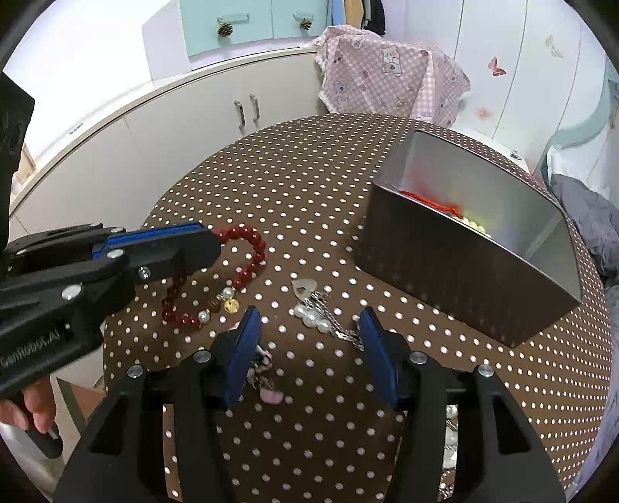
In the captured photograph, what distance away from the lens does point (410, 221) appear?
104 millimetres

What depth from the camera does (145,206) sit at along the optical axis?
0.543 meters

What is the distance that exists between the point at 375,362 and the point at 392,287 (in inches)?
2.69

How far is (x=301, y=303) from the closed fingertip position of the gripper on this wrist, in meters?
0.014

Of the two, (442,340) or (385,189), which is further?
(442,340)

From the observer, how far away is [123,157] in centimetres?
42.0

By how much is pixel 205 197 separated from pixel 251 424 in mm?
187

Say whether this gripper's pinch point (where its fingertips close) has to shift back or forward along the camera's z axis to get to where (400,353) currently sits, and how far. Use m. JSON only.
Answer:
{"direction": "back", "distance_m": 0.049}

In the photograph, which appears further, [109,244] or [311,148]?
[311,148]

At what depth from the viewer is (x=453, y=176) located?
15.4 centimetres

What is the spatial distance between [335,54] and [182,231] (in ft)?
3.411

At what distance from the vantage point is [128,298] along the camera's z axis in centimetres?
6.5

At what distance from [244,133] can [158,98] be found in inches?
13.26

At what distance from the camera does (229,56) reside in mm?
570

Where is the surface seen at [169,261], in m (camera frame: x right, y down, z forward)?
(-0.052, 0.003, 0.079)

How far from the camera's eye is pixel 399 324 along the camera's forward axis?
0.130 m

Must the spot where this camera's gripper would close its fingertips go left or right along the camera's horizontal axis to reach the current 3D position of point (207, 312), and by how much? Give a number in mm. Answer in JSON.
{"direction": "left", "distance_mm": 64}

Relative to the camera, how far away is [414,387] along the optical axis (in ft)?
0.211

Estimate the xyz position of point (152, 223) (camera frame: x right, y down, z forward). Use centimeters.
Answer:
(-14.5, -2.7, 18.7)

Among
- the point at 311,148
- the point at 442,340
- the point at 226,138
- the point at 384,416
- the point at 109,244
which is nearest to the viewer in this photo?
the point at 109,244

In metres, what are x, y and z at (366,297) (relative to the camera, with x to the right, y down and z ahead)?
(0.036, 0.027, 0.142)

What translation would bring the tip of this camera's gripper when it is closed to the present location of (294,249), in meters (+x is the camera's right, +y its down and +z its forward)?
(-0.011, -0.039, 0.036)

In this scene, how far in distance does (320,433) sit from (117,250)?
0.401 feet

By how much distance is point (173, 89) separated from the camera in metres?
0.436

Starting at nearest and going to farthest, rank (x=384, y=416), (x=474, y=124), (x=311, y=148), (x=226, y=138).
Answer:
(x=384, y=416)
(x=311, y=148)
(x=226, y=138)
(x=474, y=124)

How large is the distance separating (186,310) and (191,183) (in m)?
0.142

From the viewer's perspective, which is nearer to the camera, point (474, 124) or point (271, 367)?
point (271, 367)
